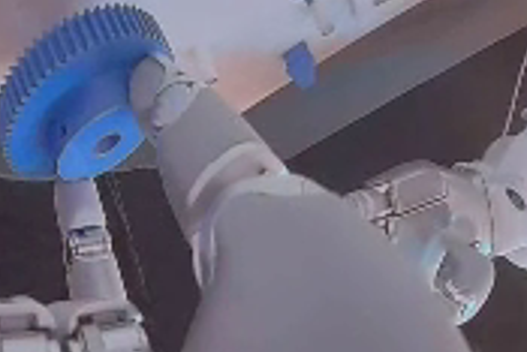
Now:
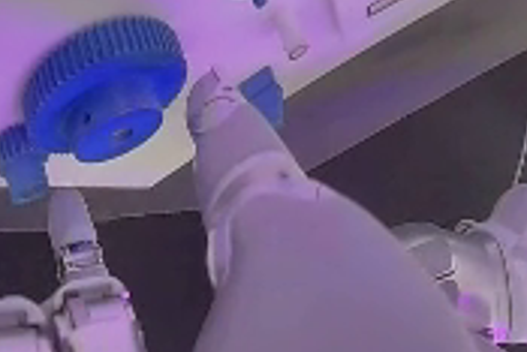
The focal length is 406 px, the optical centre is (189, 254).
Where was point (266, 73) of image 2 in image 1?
[302, 46]
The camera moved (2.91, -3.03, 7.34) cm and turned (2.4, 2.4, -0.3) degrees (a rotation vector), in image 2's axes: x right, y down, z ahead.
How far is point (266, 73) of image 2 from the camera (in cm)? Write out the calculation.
Match in image 1: (302, 46)
Lens distortion: too large to triangulate
Estimated depth: about 20.0 cm
